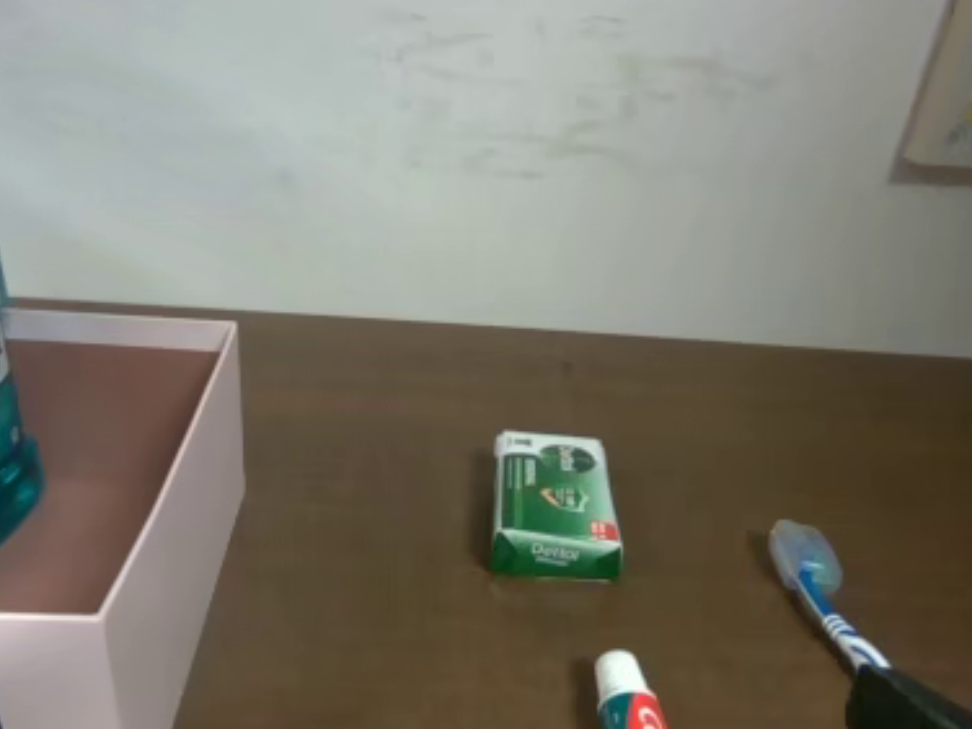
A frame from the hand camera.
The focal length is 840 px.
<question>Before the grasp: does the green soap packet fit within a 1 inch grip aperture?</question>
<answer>nope</answer>
